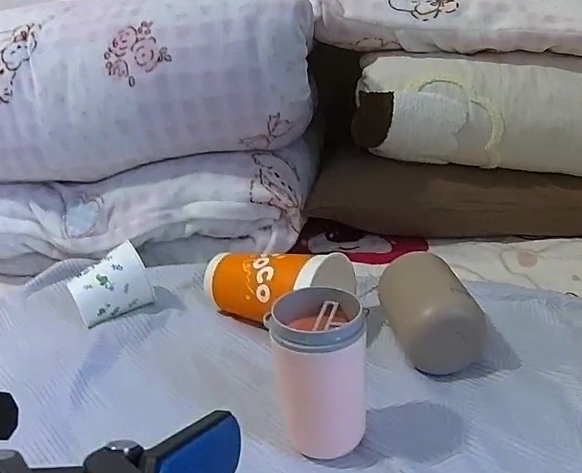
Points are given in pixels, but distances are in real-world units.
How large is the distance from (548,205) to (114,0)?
2.134 ft

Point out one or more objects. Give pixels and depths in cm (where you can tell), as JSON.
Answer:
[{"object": "brown-grey cup", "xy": [432, 320], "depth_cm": 43.4}, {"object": "orange cup", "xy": [278, 286]}]

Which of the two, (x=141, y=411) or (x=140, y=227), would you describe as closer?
(x=141, y=411)

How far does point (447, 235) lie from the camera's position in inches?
29.61

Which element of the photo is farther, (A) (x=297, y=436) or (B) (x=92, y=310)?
(B) (x=92, y=310)

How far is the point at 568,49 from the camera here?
66.5cm

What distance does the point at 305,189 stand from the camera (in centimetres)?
77.2

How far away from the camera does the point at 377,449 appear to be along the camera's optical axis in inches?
14.94

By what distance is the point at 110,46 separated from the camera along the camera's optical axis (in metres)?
0.610

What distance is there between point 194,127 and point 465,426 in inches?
17.42

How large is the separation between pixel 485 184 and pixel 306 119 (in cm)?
25.8

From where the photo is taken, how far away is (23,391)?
45.4cm

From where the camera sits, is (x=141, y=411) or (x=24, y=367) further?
(x=24, y=367)

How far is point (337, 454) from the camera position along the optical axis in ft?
1.207

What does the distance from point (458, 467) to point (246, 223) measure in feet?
1.294

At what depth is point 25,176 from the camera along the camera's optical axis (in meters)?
0.689

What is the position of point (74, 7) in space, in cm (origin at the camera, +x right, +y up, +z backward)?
(-31.3, 31.7, -68.9)

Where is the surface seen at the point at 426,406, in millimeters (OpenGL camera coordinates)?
(105, -135, -417)
